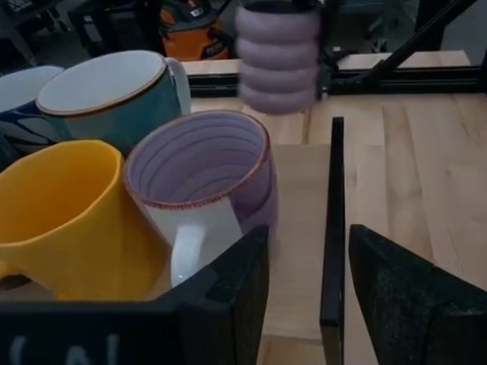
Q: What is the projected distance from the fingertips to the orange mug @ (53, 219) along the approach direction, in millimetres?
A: about 108 mm
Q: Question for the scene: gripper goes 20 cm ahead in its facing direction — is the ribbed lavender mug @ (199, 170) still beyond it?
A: no
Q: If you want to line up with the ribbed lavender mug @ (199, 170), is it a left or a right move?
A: left
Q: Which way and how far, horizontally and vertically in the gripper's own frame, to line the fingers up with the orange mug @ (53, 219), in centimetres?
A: 17.1 cm to the left and 4.4 cm down
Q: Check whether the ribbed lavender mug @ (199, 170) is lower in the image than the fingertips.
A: no
